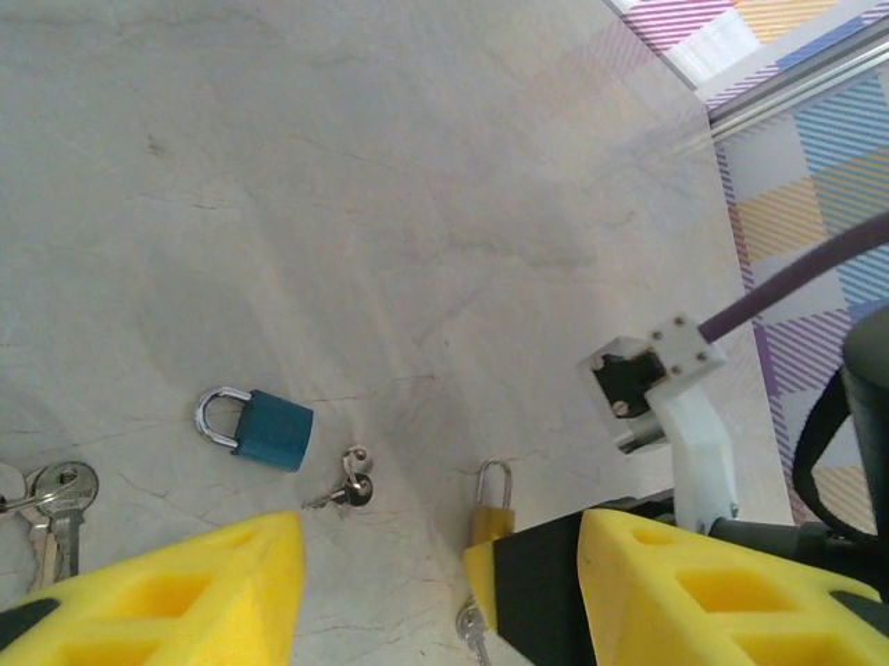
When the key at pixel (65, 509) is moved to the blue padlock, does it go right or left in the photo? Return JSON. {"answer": "right"}
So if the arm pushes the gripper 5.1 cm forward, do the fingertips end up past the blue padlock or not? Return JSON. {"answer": false}
